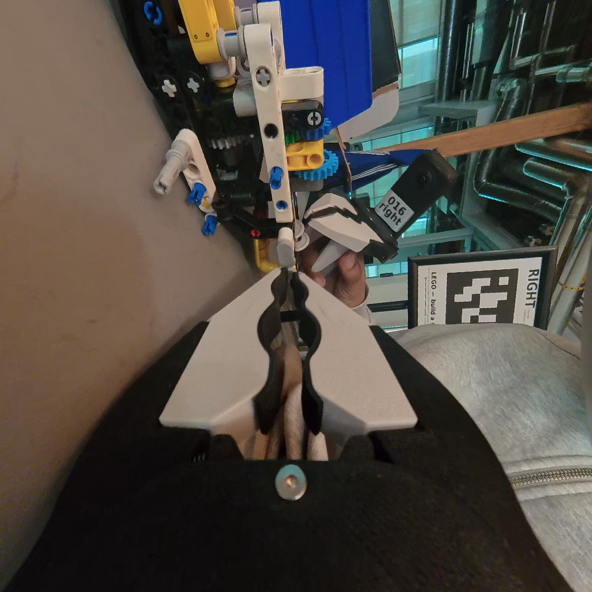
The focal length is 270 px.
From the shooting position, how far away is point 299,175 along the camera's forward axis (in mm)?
126

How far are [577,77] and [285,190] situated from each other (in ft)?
11.106

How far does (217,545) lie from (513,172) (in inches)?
167.12

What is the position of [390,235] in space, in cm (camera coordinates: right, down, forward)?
(10.5, -6.5, 29.4)

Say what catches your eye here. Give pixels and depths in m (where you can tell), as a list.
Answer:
- small grey pin (299, 231)
- partly built lego model (269, 131): 0.102 m
- grey table (63, 258): 0.064 m
- framed marker sign (475, 289): 0.651 m

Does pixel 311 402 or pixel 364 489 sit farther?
pixel 311 402

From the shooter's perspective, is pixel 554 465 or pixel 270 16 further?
pixel 554 465

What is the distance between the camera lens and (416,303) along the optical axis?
686mm

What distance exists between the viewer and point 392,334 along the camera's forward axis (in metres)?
0.403

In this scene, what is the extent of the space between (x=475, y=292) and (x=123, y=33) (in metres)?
0.755

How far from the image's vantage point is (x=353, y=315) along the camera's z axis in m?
0.101

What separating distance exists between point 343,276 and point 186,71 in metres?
0.211

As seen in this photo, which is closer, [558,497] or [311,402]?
[311,402]

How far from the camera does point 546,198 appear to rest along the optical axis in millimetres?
2759

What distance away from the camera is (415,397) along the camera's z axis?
0.070m

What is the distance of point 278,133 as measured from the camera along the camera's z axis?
0.330 ft

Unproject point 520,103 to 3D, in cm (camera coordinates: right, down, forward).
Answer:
(258.3, -219.2, 310.2)

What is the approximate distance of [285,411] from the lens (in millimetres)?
203
